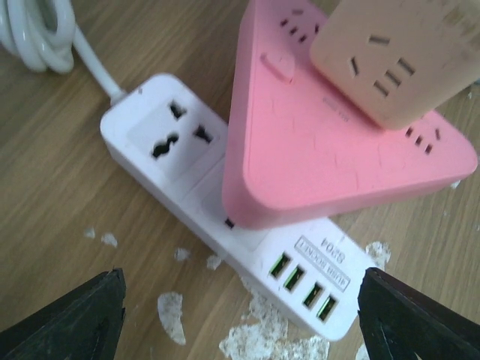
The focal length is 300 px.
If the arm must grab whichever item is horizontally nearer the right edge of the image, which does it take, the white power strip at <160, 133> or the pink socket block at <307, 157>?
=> the pink socket block
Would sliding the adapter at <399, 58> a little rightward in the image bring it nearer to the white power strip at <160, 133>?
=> no
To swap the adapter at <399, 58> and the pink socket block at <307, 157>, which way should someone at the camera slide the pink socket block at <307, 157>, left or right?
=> right
